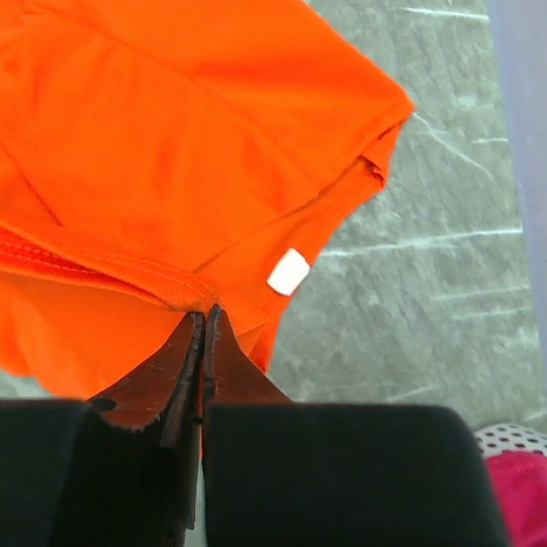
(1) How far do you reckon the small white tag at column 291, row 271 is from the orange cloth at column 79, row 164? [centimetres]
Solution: 13.8 centimetres
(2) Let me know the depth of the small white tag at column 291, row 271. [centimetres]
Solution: 28.7 centimetres
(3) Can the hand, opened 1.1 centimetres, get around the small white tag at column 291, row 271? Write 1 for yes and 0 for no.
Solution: 0
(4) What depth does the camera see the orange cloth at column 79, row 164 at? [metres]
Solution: 0.238 metres
